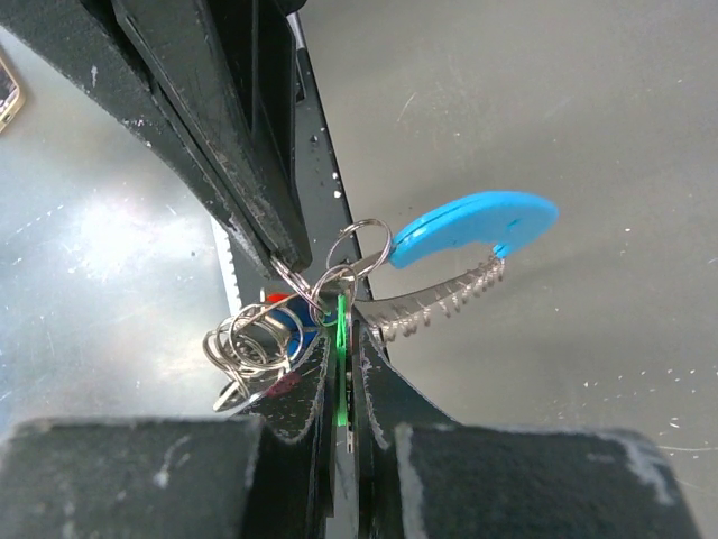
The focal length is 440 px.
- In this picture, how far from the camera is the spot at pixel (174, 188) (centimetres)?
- 42.7 centimetres
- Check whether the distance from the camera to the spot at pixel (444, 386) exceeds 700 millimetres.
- no
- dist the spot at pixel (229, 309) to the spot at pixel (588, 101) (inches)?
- 13.2 inches
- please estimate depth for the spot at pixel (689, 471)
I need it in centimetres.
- 28.3 centimetres
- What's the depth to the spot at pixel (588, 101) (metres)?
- 0.320 metres
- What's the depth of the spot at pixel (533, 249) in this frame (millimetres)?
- 324 millimetres
